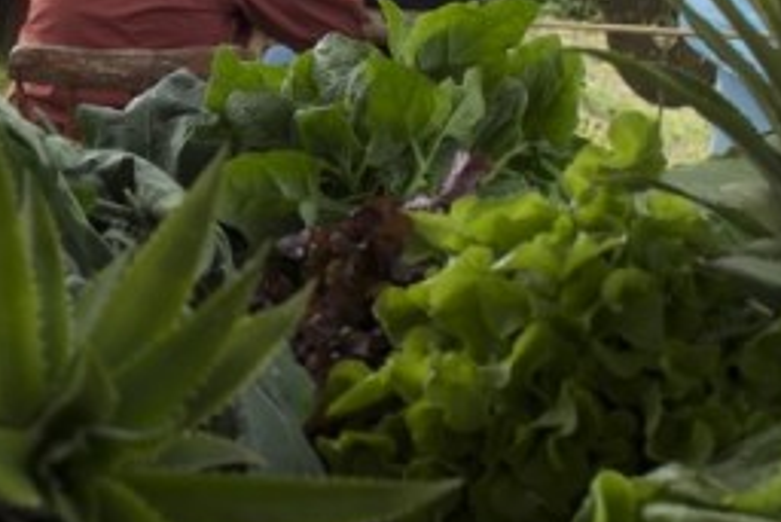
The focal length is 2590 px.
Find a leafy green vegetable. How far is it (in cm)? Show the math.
Pixel: (556, 358)
Edges: (337, 468), (721, 242)
Size in the image = sqrt((721 - 337)**2 + (468 - 242)**2) = 446 px
Physical size ~ 19.7 cm
Distance from the camera = focal length * physical size / size in the image = 2590 * 19.7 / 446 = 114.4 cm
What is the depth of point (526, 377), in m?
1.139
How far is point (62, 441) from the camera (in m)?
0.914
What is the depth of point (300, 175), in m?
1.363
